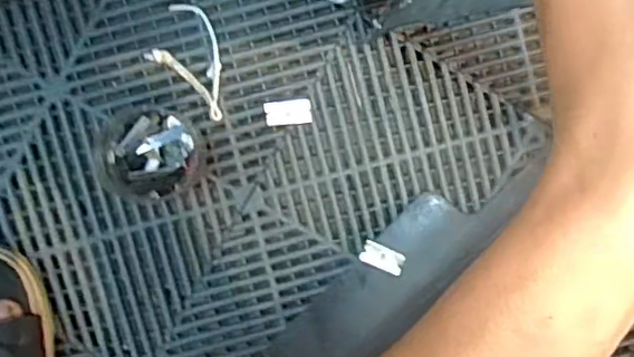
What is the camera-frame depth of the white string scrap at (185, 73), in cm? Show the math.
Opposite edges: (147, 51), (221, 120)
Physical span across the view ≈ 9.2 cm
Span in pixels = √((221 − 147)² + (120 − 51)²) = 101 px
Focal length ≈ 650 px
Distance from the camera = focal length × physical span / span in pixels = 650 × 9.2 / 101 = 59.2 cm
